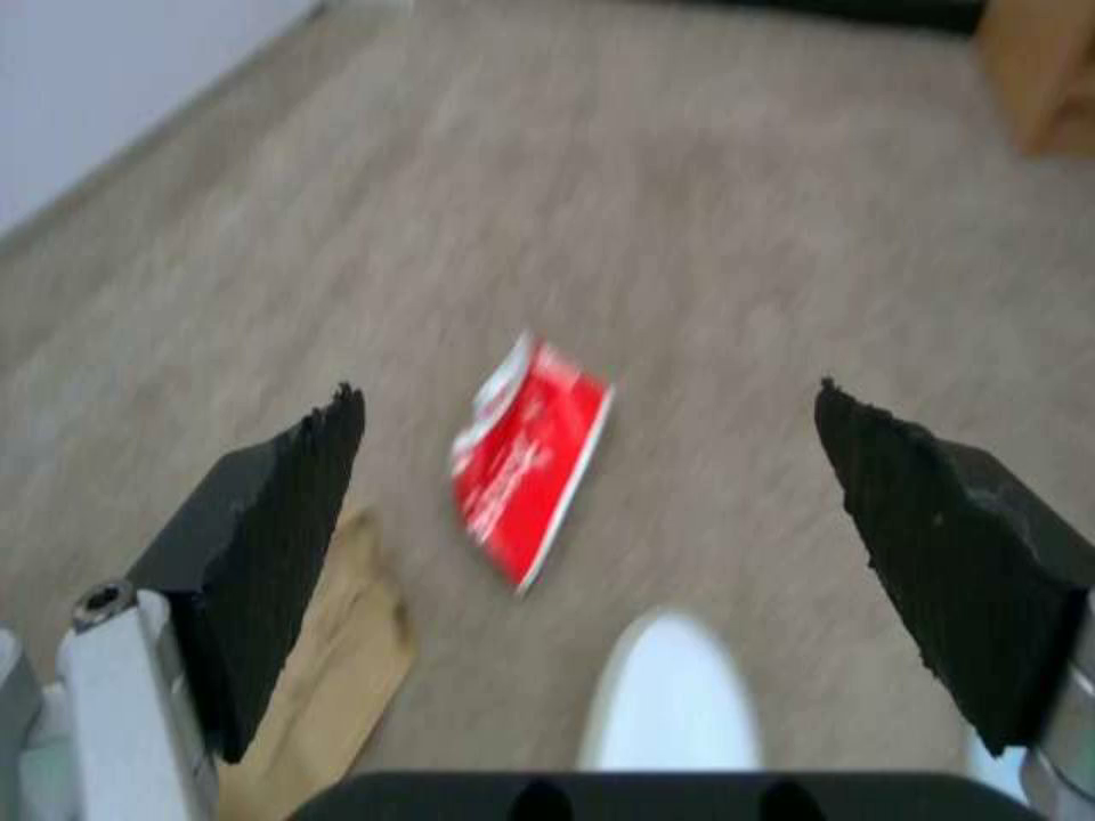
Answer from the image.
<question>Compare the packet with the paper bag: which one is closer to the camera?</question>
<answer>paper bag</answer>
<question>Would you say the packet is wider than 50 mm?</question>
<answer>yes</answer>
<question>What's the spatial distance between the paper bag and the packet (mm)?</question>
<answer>174</answer>
